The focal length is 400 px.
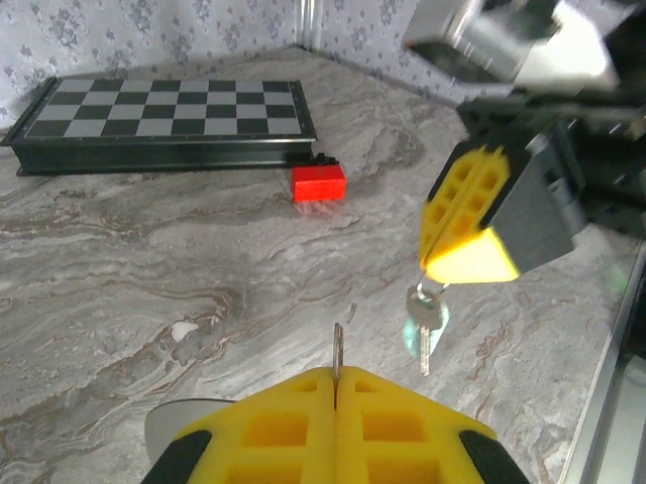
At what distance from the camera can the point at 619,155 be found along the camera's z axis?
0.529 feet

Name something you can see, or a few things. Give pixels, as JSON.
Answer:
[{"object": "keyring", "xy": [335, 351]}, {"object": "keys", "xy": [425, 324]}]

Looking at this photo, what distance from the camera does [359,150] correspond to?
1.846 ft

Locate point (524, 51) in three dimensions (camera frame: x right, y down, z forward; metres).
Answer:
(0.075, -0.073, 0.150)

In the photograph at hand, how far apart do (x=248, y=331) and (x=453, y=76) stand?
0.254 meters

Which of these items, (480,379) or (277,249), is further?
(277,249)

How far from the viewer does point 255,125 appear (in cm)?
50.9

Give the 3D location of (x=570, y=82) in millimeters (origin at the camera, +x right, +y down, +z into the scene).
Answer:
(103, -68, 167)

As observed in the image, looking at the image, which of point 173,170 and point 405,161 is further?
point 405,161

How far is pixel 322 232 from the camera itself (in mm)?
435

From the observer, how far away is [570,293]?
1.322 feet

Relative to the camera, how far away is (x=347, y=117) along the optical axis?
0.631m

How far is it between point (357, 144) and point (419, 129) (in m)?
0.118

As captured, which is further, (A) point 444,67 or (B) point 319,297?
(B) point 319,297

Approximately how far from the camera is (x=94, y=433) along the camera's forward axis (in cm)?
27.1

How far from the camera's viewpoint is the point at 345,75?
29.81 inches

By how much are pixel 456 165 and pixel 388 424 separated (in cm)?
15.5
